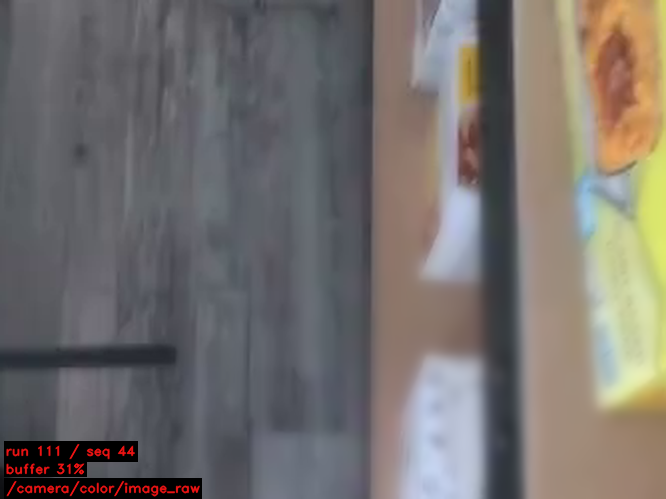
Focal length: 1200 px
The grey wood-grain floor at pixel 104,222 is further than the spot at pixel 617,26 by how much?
80.4 centimeters

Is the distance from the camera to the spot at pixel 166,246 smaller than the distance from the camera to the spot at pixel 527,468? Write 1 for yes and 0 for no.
0

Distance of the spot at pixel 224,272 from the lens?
109.9 centimeters

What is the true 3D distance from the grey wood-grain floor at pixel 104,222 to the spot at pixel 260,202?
14.4 centimeters

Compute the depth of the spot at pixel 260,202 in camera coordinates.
112.2 centimeters

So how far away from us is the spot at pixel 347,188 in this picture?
112.7 centimeters

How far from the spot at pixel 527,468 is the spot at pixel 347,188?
80.6 centimeters

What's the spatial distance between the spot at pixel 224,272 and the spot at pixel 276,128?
15.1 centimeters

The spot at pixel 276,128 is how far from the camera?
115.0 centimeters

